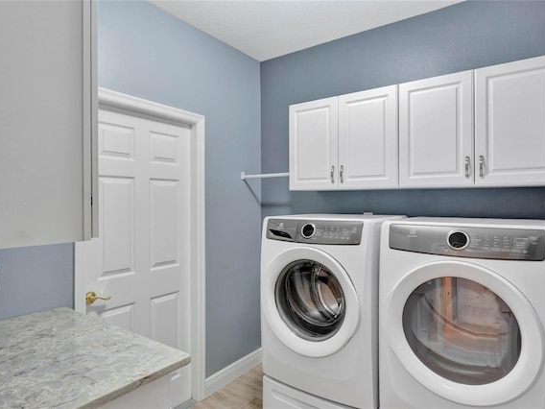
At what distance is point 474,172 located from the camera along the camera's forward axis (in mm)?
1777

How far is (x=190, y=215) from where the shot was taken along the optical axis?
2.44 metres

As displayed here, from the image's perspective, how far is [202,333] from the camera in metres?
2.44

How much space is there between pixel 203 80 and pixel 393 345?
202cm

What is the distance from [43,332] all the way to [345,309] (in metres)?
1.30

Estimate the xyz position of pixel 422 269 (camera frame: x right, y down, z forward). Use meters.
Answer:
(0.65, 0.28, 1.52)

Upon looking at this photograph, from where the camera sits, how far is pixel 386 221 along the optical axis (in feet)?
5.64

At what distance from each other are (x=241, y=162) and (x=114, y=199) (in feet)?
3.49

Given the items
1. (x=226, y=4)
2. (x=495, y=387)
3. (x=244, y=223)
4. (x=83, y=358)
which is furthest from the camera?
(x=244, y=223)

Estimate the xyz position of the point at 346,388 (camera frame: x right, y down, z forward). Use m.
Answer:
(0.37, 0.92, 1.76)

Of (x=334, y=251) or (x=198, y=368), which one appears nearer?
(x=334, y=251)

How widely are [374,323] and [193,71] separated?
6.31 feet

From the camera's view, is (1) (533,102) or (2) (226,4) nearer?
(1) (533,102)

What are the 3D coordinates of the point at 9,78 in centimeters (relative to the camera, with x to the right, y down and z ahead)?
(-48, -23, 64)

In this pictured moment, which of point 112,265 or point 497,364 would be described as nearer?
point 497,364

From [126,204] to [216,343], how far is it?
48.4 inches

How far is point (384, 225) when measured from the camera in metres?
1.69

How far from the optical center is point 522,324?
1343 mm

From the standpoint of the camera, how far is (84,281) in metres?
1.76

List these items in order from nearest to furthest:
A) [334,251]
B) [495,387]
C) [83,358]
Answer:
1. [83,358]
2. [495,387]
3. [334,251]

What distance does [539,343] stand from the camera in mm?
1308

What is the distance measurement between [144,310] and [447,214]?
77.8 inches

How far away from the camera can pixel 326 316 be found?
6.48 ft
